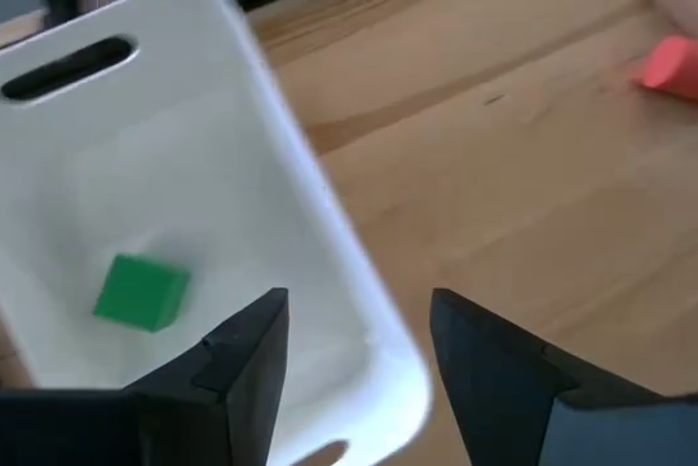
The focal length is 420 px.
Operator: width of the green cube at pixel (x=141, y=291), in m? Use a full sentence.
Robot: Measured across, the green cube at pixel (x=141, y=291) comes to 0.038 meters.
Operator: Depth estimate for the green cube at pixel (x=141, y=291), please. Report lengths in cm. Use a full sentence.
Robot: In this image, the depth of the green cube at pixel (x=141, y=291) is roughly 19.9 centimeters.
